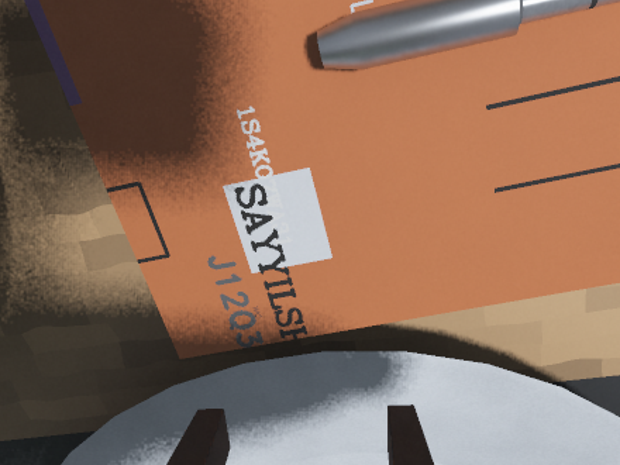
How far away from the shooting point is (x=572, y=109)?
0.102 m

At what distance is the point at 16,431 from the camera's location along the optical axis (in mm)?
178

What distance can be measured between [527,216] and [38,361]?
150mm

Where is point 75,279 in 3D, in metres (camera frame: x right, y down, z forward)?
(-0.067, 0.014, 0.155)

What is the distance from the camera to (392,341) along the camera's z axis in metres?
0.152

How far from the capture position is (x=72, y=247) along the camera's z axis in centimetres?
15.2

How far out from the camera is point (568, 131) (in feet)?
0.339

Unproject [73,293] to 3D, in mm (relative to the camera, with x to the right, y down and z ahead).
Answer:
(-68, 19, 157)

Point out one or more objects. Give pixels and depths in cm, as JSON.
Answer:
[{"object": "book", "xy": [453, 141], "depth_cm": 10.7}, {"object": "plug", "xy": [495, 9], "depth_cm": 8.9}]

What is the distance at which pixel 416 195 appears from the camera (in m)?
0.111

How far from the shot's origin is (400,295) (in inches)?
4.71

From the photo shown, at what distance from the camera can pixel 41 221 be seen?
0.492ft
